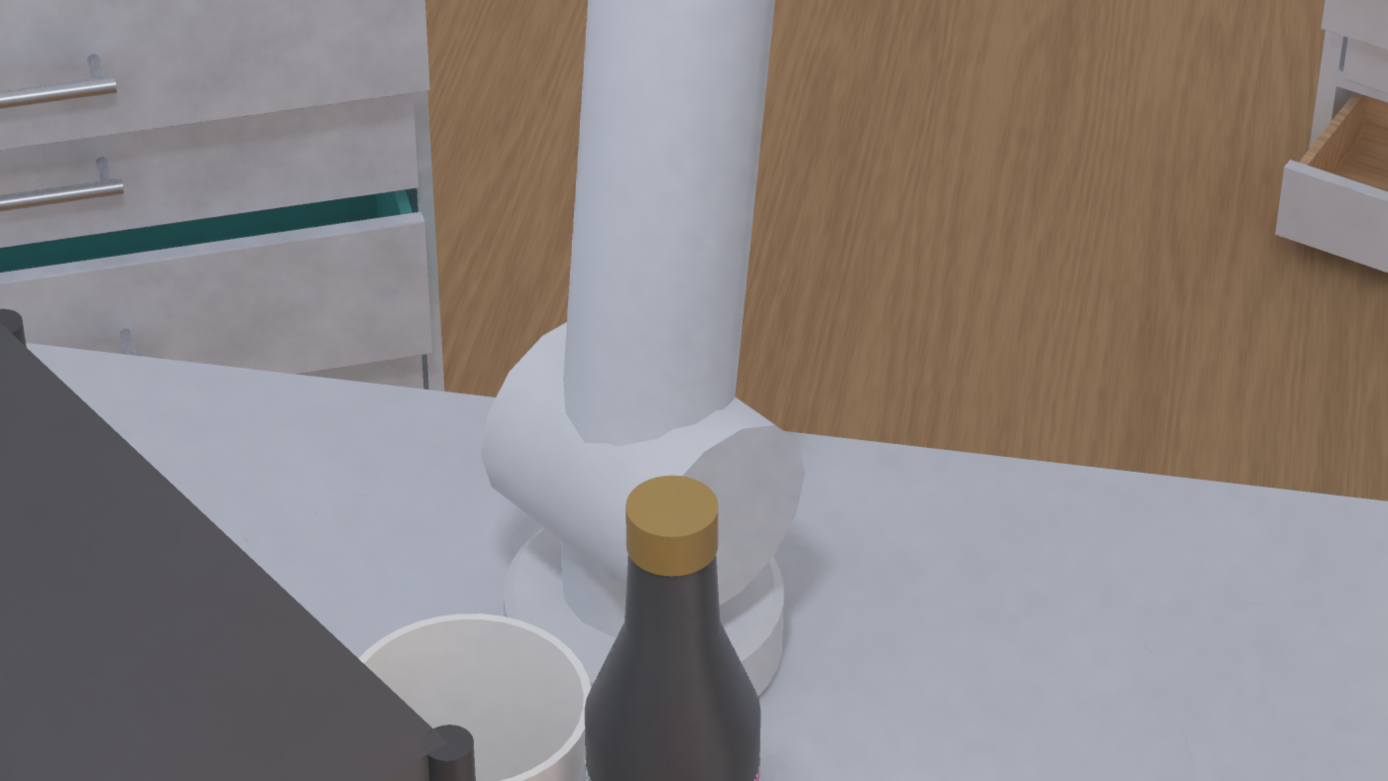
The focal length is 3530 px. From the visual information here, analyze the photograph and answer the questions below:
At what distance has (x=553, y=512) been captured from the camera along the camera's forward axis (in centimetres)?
134.1

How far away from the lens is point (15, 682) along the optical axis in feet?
3.163

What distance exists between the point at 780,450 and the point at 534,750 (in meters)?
0.148

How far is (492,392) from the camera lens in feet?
9.330

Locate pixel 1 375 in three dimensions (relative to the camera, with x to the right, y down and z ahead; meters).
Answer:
(-0.209, -0.005, 1.066)

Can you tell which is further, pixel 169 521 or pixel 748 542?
pixel 748 542

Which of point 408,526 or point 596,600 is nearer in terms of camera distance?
point 596,600

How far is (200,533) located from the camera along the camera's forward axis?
1011 millimetres

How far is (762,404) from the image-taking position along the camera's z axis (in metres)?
2.833

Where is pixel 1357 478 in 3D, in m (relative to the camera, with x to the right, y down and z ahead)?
(0.520, 0.069, 2.765)

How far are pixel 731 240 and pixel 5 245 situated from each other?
1.155 metres

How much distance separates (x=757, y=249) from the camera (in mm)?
2991

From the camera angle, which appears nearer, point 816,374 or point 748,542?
point 748,542

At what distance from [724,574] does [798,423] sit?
1.466 meters

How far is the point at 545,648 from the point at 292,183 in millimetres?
1131

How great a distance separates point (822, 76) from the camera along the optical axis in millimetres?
3188

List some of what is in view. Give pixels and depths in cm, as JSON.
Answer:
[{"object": "bottle", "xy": [672, 654], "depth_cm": 115.9}]

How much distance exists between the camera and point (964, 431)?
9.212 feet
